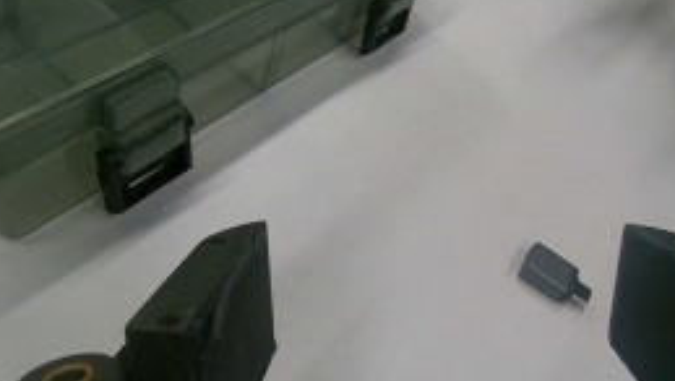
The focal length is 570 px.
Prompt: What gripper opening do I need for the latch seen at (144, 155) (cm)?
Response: 2.7cm

